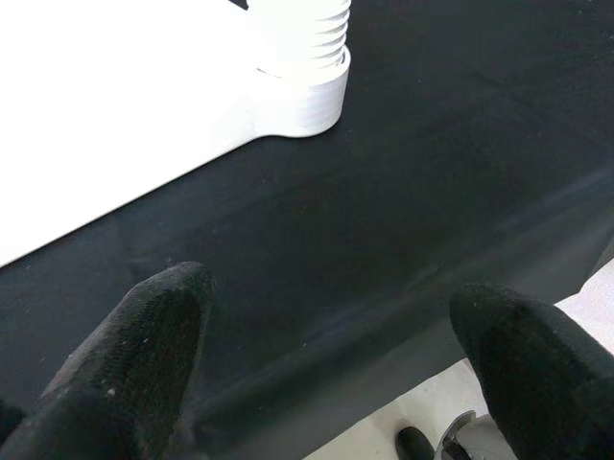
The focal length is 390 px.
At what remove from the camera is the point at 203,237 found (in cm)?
18.8

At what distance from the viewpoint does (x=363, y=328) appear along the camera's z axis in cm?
17.6

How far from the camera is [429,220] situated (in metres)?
0.20

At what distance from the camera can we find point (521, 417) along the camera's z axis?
2.89 inches

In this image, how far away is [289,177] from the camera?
0.21m

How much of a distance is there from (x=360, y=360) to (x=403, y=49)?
0.735 feet

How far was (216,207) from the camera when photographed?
0.20 m

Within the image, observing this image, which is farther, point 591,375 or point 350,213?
point 350,213

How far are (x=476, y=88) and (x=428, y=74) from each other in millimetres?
33

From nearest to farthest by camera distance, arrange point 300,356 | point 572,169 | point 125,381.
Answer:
point 125,381 < point 300,356 < point 572,169

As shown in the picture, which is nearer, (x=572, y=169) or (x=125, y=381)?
(x=125, y=381)

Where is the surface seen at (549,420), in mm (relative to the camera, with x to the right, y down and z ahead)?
(42, 33, 67)

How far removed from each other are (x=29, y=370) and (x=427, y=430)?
0.77m

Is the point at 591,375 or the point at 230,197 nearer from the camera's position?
the point at 591,375

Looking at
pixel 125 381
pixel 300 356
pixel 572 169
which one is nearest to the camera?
pixel 125 381

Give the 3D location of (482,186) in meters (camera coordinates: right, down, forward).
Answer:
(0.095, -0.024, 0.213)

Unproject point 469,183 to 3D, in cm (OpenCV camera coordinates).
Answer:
(8.8, -2.5, 21.3)

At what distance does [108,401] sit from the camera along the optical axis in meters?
0.06

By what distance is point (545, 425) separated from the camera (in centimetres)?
6.8

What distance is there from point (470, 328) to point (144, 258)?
0.14m

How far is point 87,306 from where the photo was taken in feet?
0.55

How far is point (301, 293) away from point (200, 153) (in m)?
0.09
